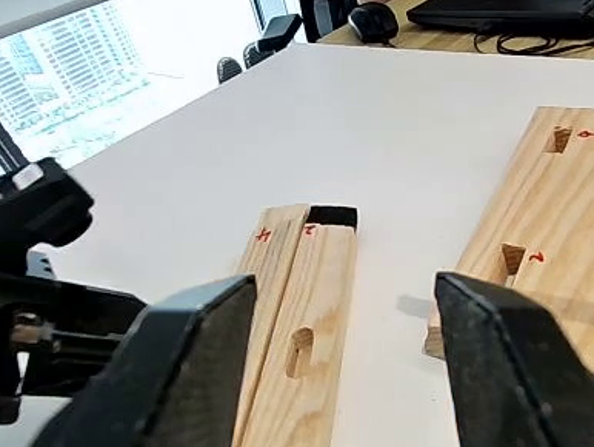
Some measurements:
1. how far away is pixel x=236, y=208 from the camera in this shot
39 cm
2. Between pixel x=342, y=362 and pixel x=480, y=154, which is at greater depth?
pixel x=480, y=154
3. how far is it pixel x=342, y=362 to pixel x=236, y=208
19 cm
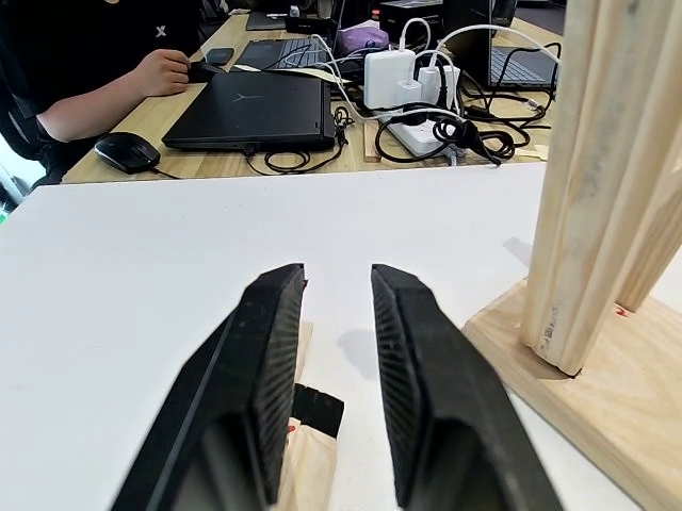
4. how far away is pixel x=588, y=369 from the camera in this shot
21 cm
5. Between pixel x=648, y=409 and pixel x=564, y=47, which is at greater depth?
pixel x=648, y=409
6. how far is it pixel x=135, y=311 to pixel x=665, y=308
44 cm
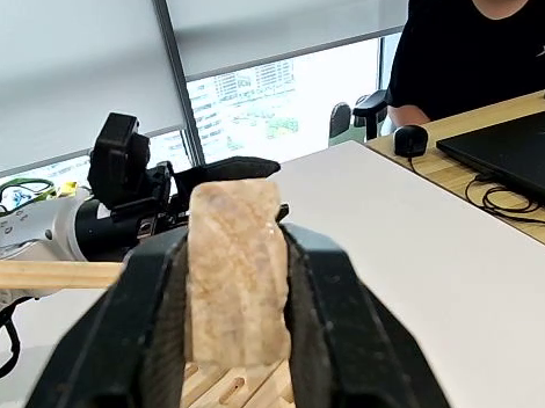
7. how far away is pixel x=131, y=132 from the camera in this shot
20 cm
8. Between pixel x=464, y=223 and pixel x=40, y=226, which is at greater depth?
pixel x=464, y=223
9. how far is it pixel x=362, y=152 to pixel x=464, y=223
28 cm
